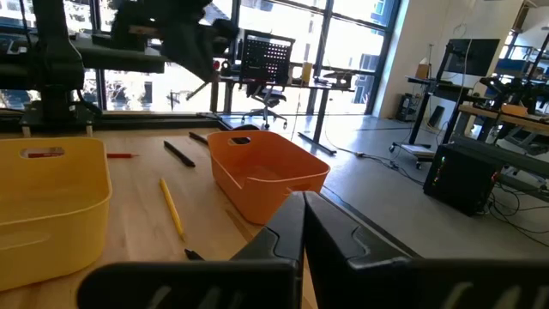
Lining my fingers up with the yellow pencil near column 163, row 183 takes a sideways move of 20.2 cm to the left.
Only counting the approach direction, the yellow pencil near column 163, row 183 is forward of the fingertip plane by 31.6 cm.
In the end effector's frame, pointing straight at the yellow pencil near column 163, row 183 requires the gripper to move down.
